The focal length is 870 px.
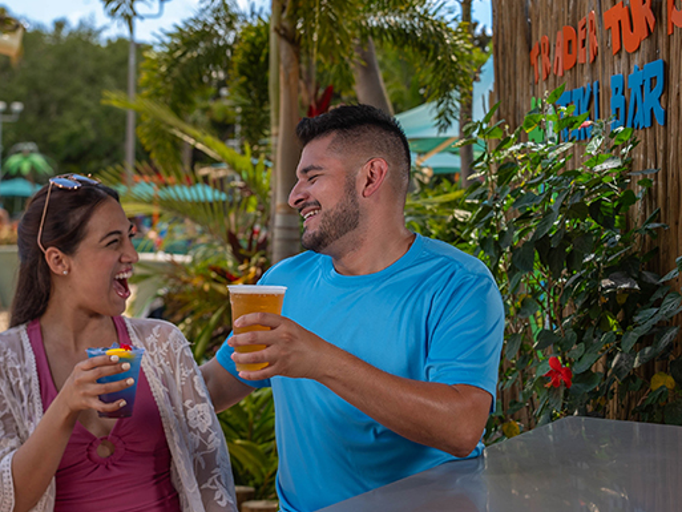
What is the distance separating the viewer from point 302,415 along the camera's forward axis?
212 cm

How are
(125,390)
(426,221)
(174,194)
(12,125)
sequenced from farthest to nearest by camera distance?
(12,125) > (174,194) > (426,221) > (125,390)

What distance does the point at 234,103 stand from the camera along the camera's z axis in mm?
7419

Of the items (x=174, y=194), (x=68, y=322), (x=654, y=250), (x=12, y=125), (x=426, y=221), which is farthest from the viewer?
(x=12, y=125)

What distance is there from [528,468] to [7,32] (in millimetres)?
4777

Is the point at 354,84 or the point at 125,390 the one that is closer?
the point at 125,390

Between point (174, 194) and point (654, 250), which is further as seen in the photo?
point (174, 194)

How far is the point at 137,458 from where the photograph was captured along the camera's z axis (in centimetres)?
226

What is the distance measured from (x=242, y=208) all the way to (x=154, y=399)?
4638mm

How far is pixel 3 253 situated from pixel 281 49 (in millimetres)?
12246

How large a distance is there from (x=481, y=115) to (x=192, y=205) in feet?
7.24

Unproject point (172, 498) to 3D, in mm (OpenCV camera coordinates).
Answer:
(-457, 655, 2333)

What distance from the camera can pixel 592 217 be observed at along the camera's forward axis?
296cm

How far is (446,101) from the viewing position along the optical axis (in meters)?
6.74

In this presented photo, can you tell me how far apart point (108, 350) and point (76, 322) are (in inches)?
23.2

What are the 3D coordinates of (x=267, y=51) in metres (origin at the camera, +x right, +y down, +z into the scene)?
(-0.58, -1.61, 6.81)

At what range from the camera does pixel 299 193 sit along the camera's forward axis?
2.16 m

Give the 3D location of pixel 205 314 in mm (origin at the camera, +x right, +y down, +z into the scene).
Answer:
(-953, 411, 6062)

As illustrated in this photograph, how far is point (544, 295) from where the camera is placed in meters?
3.46

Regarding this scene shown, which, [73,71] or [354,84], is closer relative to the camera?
[354,84]

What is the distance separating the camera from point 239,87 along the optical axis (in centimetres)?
724

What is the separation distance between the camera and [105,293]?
234 cm

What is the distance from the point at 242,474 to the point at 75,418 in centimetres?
231
